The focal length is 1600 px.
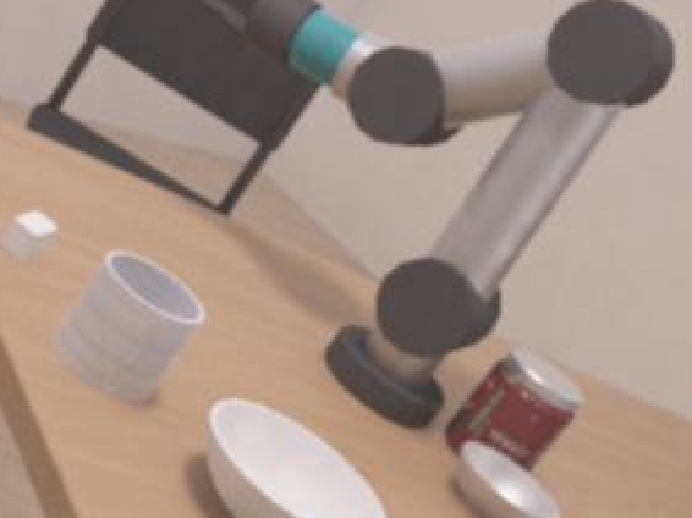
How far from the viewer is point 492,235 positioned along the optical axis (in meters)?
1.515

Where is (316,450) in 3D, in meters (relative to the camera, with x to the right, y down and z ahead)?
(-0.023, 0.149, 1.254)

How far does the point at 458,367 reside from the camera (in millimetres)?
1842

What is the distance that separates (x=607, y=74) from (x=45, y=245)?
0.515 m

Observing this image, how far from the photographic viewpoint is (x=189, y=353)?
1.380 meters

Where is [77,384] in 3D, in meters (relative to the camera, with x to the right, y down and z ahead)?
(-0.200, 0.095, 1.187)

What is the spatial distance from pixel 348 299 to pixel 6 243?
0.569 meters

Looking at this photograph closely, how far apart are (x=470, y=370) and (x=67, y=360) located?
0.748m

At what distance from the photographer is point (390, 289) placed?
1.534 m

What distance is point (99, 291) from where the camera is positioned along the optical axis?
1.198m

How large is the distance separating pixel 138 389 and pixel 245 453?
9.6cm

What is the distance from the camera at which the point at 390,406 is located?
1537 mm

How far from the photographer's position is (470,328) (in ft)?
4.985

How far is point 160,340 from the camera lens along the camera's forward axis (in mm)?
1197
